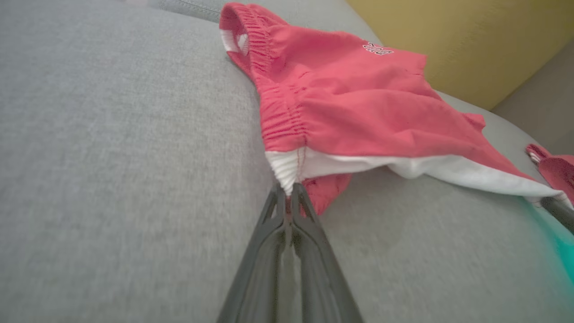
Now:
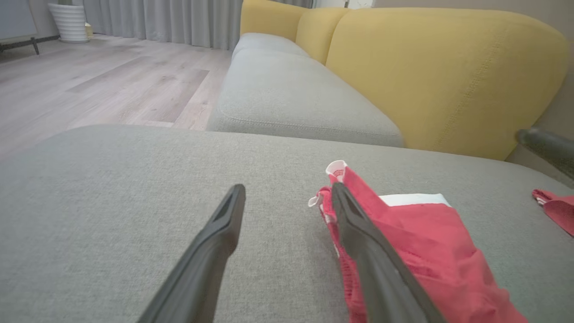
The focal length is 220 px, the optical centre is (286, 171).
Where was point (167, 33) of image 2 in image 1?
out of view
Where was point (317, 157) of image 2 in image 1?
hidden
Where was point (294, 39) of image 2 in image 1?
out of view
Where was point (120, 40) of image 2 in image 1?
out of view
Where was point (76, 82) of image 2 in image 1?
out of view
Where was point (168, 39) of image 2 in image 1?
out of view
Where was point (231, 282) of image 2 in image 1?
[103, 243]
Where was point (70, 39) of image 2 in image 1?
out of view
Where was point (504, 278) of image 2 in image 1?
[512, 242]
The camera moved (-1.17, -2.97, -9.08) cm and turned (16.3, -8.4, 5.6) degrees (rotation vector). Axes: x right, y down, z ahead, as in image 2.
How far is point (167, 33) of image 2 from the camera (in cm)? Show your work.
In image 1: out of view, so can't triangulate
Depth ≈ 304.4 cm
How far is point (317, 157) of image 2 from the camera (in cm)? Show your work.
In image 1: hidden, so can't triangulate
Depth ≈ 35.3 cm
